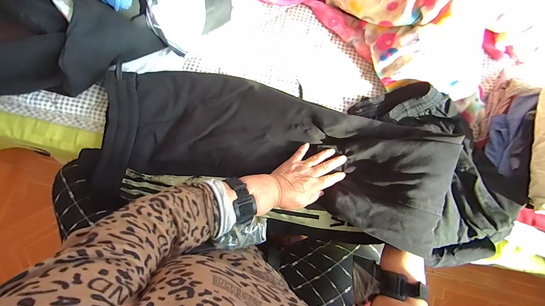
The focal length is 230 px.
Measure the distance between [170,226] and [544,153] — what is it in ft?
1.850

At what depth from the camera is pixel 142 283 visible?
0.726 feet

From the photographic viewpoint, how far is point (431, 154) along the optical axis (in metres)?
0.375

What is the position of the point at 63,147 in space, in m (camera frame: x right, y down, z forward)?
(-0.404, -0.010, 0.453)

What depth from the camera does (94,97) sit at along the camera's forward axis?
0.453 m

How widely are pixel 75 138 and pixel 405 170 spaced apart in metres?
0.608

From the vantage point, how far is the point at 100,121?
45.3 centimetres

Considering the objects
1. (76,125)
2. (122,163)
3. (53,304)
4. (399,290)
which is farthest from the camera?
(76,125)

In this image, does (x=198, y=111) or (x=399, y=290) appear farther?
(x=198, y=111)

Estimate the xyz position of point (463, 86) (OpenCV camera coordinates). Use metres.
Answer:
(0.342, -0.120, 0.419)

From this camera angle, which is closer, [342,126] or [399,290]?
[399,290]

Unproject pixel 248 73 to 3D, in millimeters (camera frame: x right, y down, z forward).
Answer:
(-49, -165, 485)

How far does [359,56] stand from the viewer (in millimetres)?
503

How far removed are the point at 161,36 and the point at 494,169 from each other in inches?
25.27

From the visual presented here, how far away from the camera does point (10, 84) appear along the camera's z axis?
0.416 m

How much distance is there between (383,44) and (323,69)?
0.388 feet

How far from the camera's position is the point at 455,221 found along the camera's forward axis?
0.406 meters

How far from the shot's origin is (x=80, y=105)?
1.472 feet

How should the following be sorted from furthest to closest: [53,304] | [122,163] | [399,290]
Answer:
[122,163]
[399,290]
[53,304]

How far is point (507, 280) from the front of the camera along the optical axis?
0.820 metres

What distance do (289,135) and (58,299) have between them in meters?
0.361

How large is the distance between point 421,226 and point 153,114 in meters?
0.493

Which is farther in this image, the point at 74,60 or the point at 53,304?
the point at 74,60
